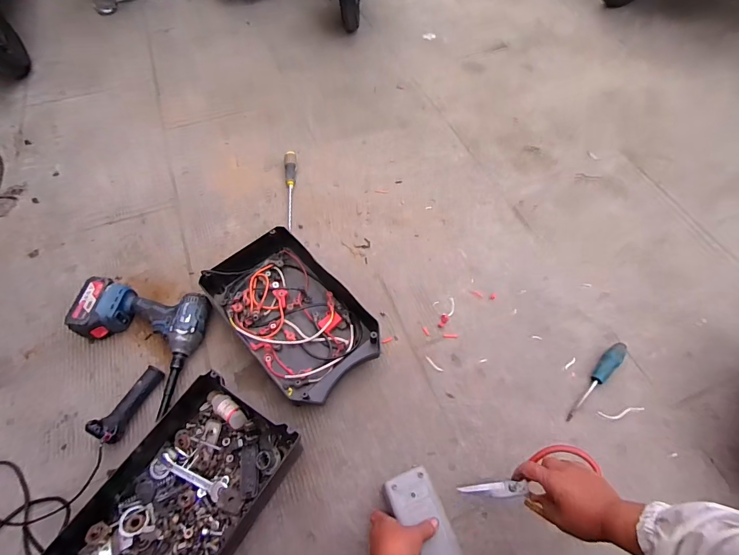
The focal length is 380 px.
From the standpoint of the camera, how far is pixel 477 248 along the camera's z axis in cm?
89.8

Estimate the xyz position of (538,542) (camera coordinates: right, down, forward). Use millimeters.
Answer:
(270, 422, 607)

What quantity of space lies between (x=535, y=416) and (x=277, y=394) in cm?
48.2

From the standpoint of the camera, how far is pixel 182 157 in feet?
3.29

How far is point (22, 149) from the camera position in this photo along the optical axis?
3.426 ft

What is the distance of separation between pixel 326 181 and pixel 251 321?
16.42 inches

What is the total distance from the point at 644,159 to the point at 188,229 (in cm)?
122.0

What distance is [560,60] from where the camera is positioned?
130.7 centimetres

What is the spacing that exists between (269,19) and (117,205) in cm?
96.4

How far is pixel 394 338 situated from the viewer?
777 mm

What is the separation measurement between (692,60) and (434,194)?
107.4 centimetres

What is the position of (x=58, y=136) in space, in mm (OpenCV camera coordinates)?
(-871, -393, 1066)

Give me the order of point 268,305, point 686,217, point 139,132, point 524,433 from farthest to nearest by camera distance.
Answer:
point 139,132
point 686,217
point 268,305
point 524,433

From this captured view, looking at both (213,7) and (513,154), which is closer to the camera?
(513,154)

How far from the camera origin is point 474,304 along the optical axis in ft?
2.70

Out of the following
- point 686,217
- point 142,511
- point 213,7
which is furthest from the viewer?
point 213,7

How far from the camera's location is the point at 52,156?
3.374 ft

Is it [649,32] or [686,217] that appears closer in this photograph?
[686,217]

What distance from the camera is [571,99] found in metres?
1.20

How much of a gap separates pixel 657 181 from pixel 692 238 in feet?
0.63

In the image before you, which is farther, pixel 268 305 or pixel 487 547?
pixel 268 305

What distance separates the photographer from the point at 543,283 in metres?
0.86

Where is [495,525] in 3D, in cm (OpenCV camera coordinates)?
(20.4, 40.2, 61.8)
